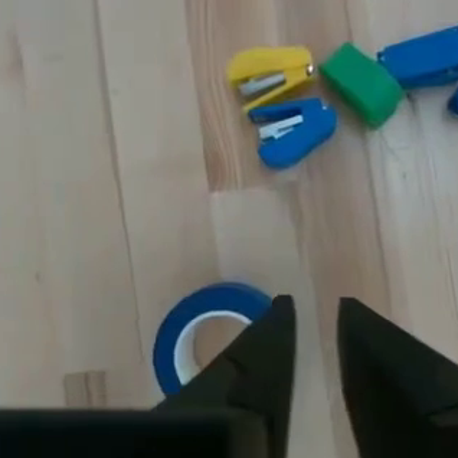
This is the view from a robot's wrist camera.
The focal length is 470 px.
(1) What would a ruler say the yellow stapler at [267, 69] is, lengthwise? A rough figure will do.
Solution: It's about 36 mm long.
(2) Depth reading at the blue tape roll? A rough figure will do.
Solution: About 203 mm.
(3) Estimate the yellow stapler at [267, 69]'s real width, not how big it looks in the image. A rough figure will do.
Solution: It measures about 23 mm.
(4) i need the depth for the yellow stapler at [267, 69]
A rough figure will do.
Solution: It's 209 mm away.
